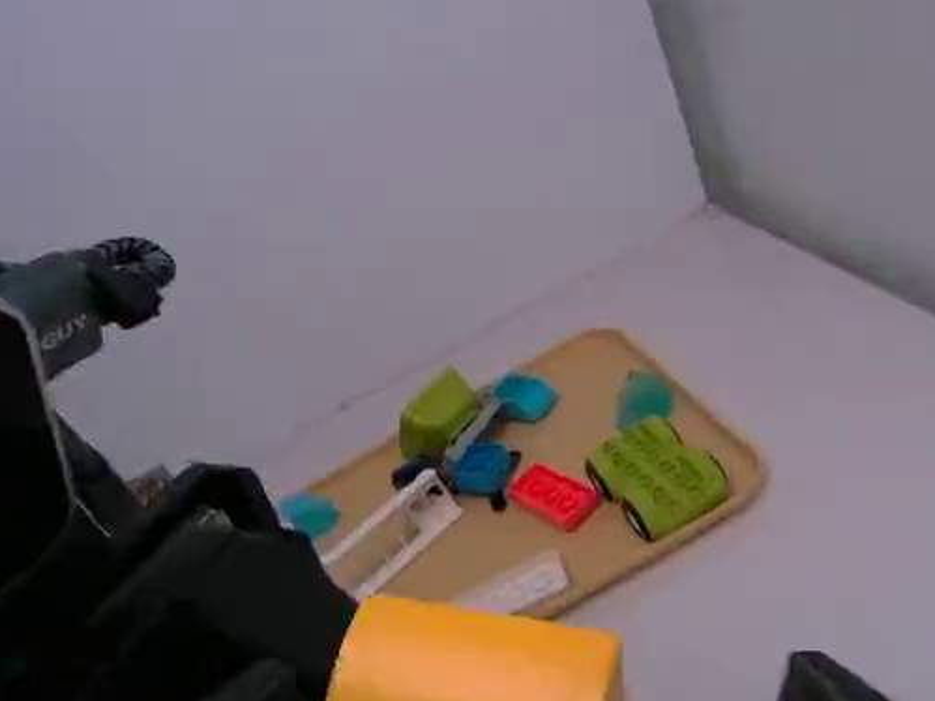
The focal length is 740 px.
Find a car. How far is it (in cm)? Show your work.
Location: (667, 482)
Endpoints: (623, 510), (690, 446)
Apparent size = √((690 - 623)² + (510 - 446)²) = 93 px
True size ≈ 5.7 cm
Depth = focal length × true size / apparent size = 740 × 5.7 / 93 = 45.4 cm
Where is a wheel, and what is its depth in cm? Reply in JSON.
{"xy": [630, 510], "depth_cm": 44.4}
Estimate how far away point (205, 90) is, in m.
0.596
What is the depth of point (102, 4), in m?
0.550
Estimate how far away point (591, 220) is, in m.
0.744
